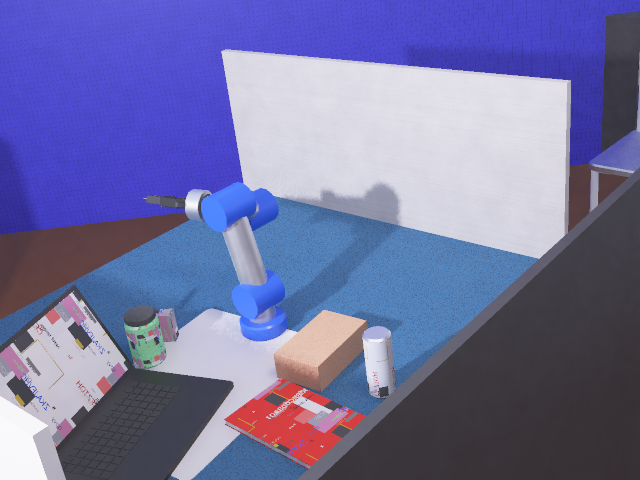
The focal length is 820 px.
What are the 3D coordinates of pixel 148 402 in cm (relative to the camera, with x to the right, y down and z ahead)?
(-33.6, 31.8, 160.5)

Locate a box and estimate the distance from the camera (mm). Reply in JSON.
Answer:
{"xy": [320, 350], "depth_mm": 1613}

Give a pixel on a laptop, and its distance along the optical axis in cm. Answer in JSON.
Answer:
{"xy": [103, 396], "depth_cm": 162.8}

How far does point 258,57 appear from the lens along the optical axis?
229.7 centimetres

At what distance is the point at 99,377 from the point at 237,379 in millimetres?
274

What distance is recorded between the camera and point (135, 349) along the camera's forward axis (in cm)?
171.0

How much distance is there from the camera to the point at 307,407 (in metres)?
1.533

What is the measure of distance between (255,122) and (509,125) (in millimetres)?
835

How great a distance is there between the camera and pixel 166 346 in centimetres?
180.2

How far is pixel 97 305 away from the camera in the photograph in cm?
200.9

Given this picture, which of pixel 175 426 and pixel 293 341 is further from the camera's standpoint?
pixel 293 341

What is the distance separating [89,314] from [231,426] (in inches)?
15.40

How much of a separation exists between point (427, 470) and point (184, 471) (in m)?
0.498

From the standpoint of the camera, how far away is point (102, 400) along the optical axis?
1.622 meters

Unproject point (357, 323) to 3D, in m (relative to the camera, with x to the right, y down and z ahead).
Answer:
(0.077, 0.172, 1.685)

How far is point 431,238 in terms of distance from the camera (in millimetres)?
2123

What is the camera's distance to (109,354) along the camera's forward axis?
1.677 metres

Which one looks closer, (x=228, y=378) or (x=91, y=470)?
(x=91, y=470)

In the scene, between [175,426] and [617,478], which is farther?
[617,478]
